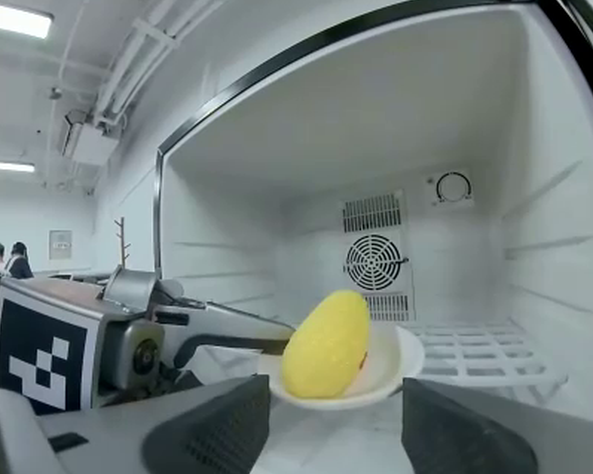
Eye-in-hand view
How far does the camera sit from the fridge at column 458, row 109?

About 16.5 centimetres.

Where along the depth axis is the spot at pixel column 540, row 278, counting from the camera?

About 11.3 centimetres.

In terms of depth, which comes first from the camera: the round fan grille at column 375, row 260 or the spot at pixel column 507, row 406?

The spot at pixel column 507, row 406.

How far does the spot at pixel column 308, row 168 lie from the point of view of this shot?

About 31.1 centimetres.

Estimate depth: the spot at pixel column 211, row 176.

About 30.2 centimetres.

